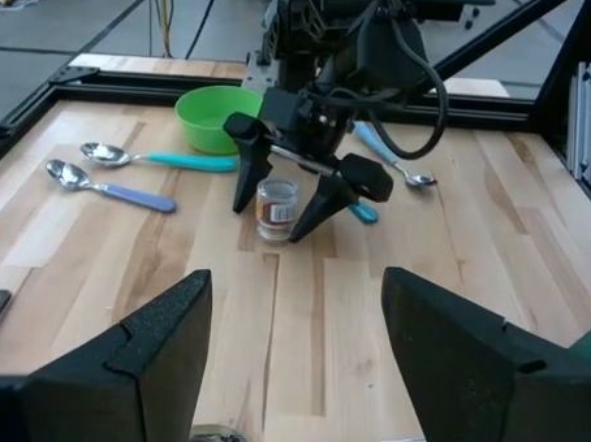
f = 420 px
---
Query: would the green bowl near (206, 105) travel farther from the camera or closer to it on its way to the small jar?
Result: Closer.
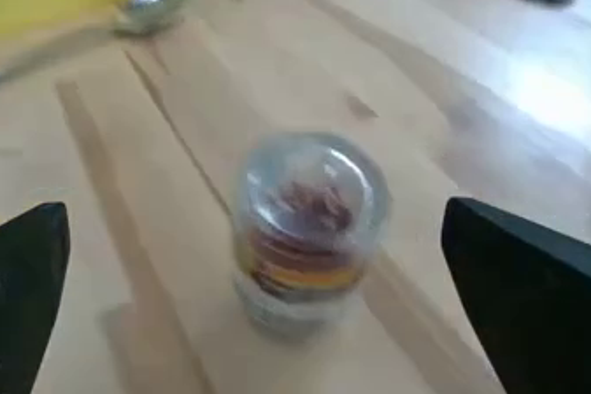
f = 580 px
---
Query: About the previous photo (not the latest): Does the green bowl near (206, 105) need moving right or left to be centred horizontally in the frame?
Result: Right.
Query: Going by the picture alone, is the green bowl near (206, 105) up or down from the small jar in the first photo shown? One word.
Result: Up.
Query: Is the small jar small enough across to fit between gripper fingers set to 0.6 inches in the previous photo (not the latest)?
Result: No.
